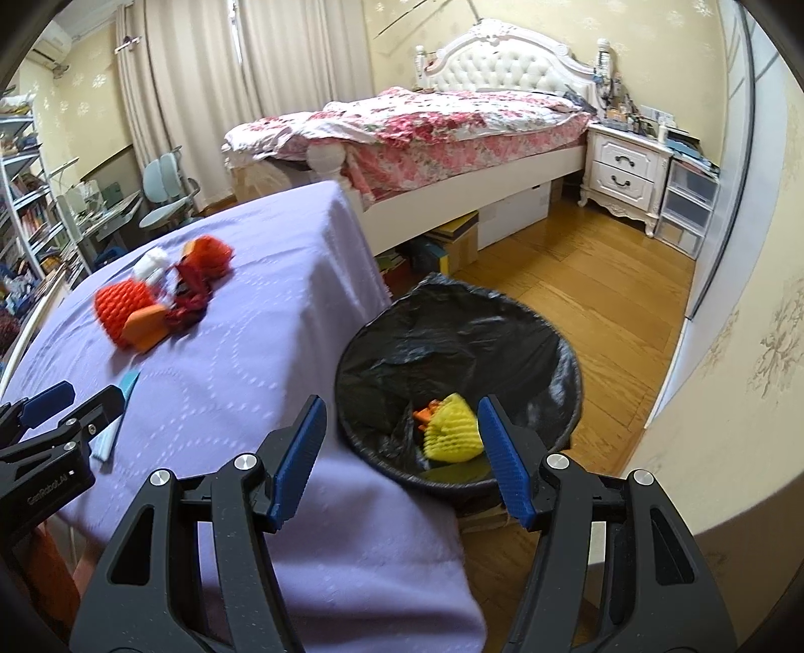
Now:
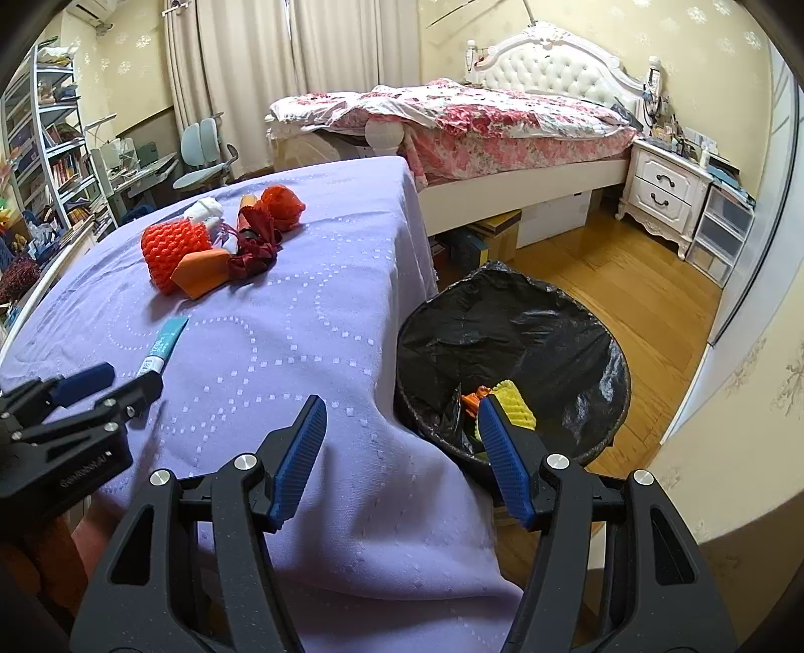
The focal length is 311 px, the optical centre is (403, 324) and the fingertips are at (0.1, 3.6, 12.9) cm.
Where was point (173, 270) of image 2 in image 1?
[122, 329]
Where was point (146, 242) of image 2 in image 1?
[98, 305]
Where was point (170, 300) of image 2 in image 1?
[126, 354]
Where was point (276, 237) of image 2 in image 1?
[205, 287]
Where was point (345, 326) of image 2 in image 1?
[254, 372]
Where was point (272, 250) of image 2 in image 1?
[202, 301]
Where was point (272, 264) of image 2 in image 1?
[203, 314]
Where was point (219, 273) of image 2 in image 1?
[160, 327]
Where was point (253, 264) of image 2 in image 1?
[186, 317]
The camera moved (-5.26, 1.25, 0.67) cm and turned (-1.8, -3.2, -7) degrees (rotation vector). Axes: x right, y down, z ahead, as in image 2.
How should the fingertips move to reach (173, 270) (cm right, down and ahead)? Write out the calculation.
Match in image 1: (122, 329)
Lens distortion: too large to triangulate
Depth by eye ~ 21.3 cm
Right of the camera ~ -20.1 cm
Down from the camera ~ -4.7 cm
From the fingertips = (right, down, depth) - fingertips = (-20.1, -4.7, 21.3) - (0.1, 3.6, 12.9) = (-20.2, -8.3, 8.4) cm
Would closing now pinch that exact spot? no
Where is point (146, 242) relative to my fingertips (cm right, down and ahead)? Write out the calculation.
Match in image 1: (98, 305)
Lens distortion: too large to triangulate
Depth by eye ~ 19.3 cm
Right of the camera ~ -22.3 cm
Down from the camera ~ -7.1 cm
From the fingertips = (right, down, depth) - fingertips = (-22.3, -7.1, 19.3) - (0.1, 3.6, 12.9) = (-22.4, -10.7, 6.4) cm
Would closing now pinch that exact spot? no
